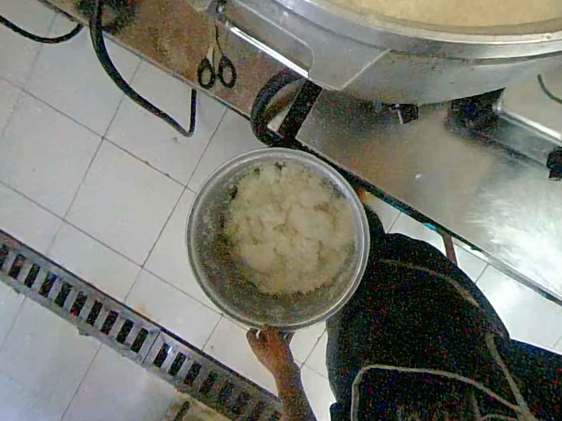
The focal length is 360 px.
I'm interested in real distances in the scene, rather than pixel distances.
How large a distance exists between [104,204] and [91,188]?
0.263 feet

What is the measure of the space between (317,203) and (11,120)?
1457mm

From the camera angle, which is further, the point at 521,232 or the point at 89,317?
the point at 89,317

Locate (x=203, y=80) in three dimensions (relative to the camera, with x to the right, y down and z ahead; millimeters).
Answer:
(-127, -215, 606)

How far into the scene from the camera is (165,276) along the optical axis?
4.885ft

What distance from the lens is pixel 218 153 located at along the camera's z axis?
1472 mm

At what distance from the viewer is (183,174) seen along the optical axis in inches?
58.58

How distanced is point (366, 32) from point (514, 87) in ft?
1.16

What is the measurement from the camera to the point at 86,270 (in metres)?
1.52

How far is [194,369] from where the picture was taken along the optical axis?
59.57 inches

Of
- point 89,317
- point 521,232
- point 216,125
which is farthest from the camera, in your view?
point 89,317

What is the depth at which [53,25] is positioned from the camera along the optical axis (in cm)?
134.6

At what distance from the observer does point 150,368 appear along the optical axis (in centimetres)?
153.2

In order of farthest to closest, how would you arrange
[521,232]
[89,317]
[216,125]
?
[89,317] → [216,125] → [521,232]

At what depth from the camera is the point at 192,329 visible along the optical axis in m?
1.49

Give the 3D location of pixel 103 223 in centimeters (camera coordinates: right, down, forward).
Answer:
(-71.2, 5.4, 150.1)

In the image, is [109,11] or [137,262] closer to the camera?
[109,11]

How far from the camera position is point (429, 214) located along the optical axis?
59.5 cm

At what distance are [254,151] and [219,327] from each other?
1.02 meters

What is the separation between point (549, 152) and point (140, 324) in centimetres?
150.9

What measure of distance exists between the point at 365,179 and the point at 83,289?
1376 mm

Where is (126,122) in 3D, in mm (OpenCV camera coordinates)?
(-611, -350, 1475)
